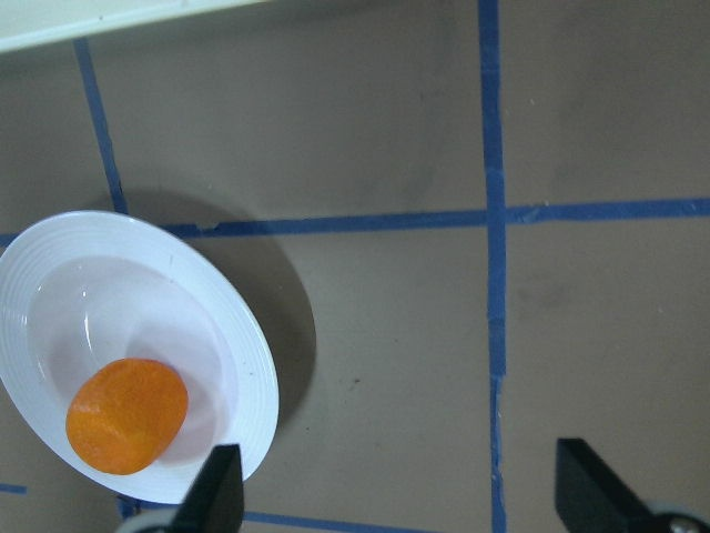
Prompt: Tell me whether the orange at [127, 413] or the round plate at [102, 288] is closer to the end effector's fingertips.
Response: That's the orange.

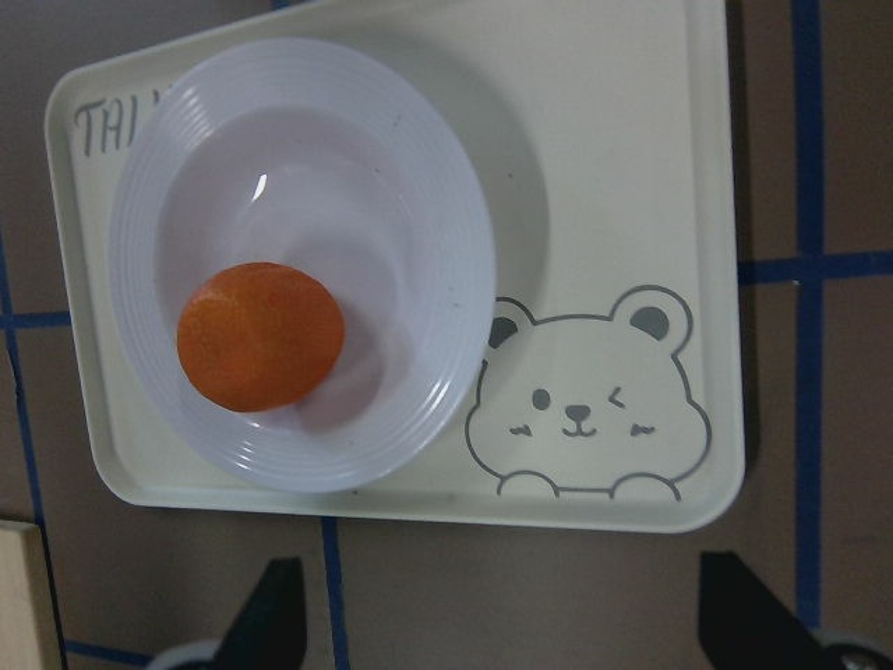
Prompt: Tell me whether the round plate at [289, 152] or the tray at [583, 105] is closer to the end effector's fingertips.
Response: That's the tray.

